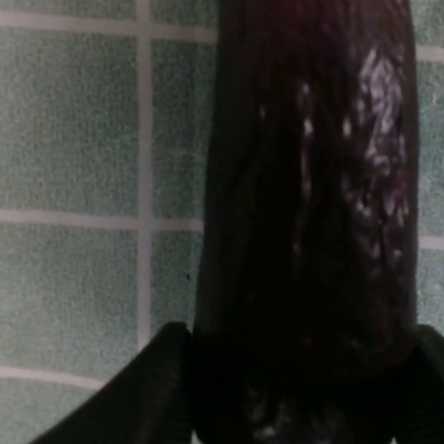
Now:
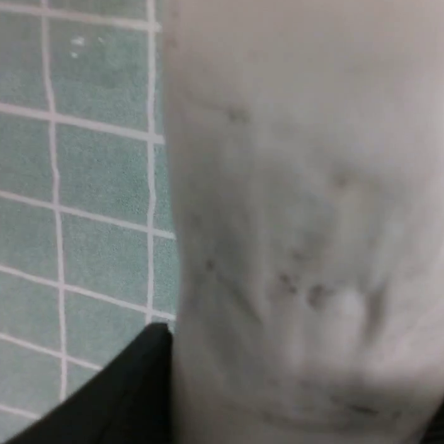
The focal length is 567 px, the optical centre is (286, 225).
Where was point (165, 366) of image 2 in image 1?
on the gripper
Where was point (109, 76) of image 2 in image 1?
out of view
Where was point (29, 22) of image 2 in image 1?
out of view
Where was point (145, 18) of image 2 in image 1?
out of view
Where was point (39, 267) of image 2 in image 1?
out of view
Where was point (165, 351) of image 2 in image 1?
on the gripper
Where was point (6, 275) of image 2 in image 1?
out of view
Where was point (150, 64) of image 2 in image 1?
out of view
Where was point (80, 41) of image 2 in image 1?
out of view
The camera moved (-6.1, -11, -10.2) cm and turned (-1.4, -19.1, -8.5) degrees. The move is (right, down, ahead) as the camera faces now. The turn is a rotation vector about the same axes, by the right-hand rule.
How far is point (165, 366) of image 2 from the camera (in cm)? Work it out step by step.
In image 1: it moves with the camera, so can't triangulate
Depth by eye ≈ 10.3 cm
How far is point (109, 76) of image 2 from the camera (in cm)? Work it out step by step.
In image 1: out of view, so can't triangulate
Depth by eye ≈ 22.2 cm
